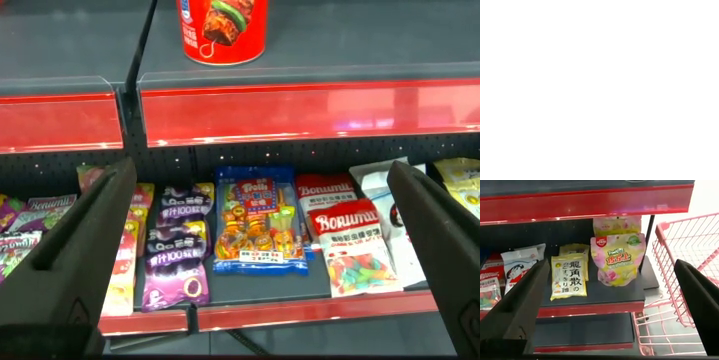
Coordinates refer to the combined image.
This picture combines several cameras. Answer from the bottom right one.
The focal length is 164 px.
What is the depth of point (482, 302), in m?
0.590
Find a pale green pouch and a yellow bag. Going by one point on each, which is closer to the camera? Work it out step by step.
Pale green pouch: at (617, 257), depth ≈ 54.6 cm
Yellow bag: at (569, 277), depth ≈ 62.5 cm
Comparison: 54.6 < 62.5
Closer to the camera: pale green pouch
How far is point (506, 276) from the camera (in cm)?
61.5
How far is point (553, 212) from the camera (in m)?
0.291
